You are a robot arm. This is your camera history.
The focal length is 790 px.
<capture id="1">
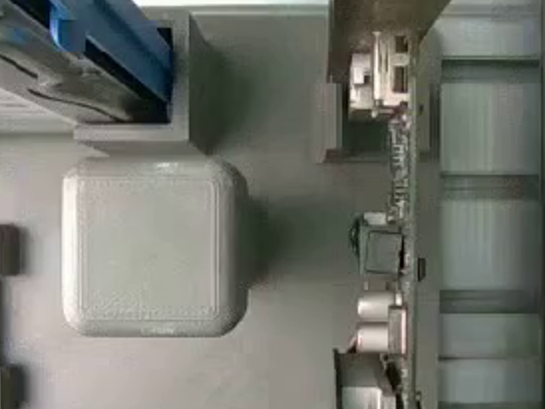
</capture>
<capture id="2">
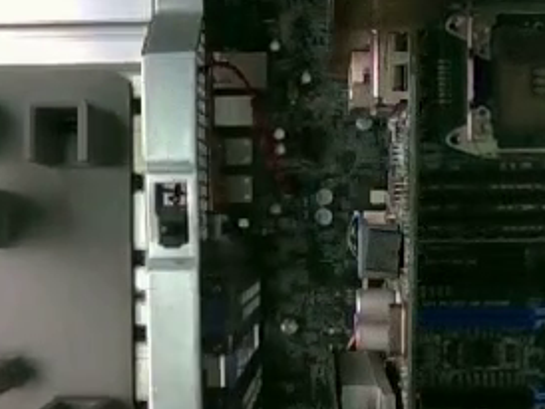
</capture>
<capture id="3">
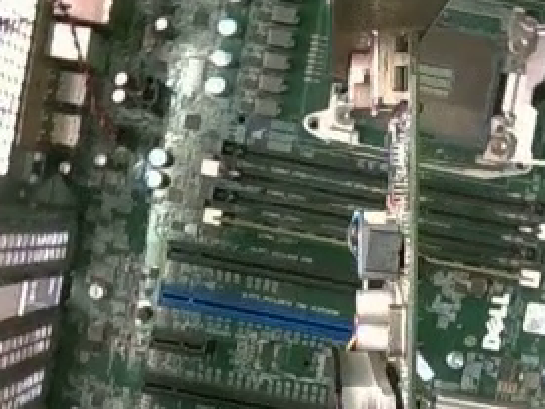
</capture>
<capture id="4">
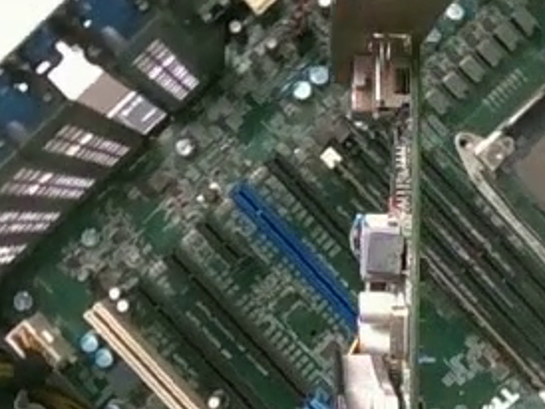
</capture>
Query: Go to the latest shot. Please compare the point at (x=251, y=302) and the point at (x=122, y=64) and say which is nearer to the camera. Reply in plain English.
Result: Of the point at (x=251, y=302) and the point at (x=122, y=64), the shallower in depth is the point at (x=122, y=64).
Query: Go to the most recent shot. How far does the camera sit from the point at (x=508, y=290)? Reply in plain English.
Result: The range from the camera to the point at (x=508, y=290) is 34.0 centimetres.
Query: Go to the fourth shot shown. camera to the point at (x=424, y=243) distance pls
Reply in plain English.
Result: The camera sees the point at (x=424, y=243) at a depth of 34.6 centimetres.
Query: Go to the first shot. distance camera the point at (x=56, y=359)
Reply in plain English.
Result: The range from the camera to the point at (x=56, y=359) is 26.2 centimetres.
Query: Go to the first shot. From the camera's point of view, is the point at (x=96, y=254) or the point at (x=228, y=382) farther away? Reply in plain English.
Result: Of the point at (x=228, y=382) and the point at (x=96, y=254), the one with the larger depth is the point at (x=228, y=382).
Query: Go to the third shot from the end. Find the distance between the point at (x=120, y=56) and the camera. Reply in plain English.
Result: Looking through the camera, the point at (x=120, y=56) is about 41.7 centimetres away.
